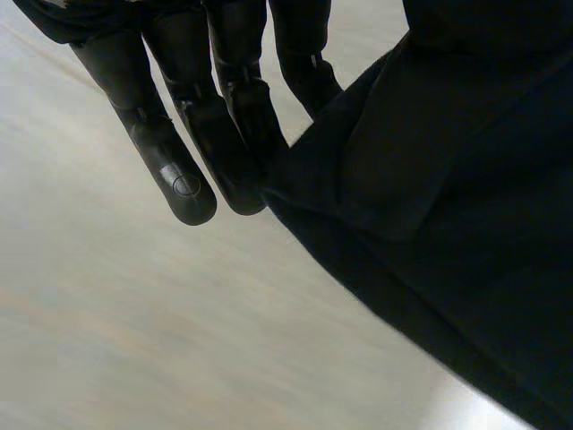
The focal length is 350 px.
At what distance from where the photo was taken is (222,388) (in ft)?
1.66

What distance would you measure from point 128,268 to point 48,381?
7.39 inches

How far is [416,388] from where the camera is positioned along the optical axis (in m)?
0.52

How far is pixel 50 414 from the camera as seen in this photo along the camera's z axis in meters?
0.49

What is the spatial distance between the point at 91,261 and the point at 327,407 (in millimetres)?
416

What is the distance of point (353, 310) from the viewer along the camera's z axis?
0.54 meters

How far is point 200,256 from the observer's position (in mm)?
546

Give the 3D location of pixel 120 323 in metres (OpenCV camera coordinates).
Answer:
(-0.248, 0.157, 0.519)

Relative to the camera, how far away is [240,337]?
0.52m

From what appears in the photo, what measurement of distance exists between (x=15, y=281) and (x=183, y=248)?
9.98 inches

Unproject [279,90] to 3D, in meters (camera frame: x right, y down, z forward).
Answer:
(-0.013, -0.223, 0.617)

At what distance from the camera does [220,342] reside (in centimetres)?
52.0

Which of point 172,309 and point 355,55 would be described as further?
point 355,55

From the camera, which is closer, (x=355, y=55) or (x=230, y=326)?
(x=230, y=326)

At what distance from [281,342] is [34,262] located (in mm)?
395

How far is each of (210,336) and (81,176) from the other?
13.00 inches

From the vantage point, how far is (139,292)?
1.738 feet

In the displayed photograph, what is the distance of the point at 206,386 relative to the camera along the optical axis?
50.6 centimetres

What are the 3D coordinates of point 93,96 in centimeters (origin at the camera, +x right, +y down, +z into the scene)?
(-33.1, -20.8, 59.6)

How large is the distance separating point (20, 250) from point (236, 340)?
36.1cm

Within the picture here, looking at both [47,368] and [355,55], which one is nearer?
[47,368]
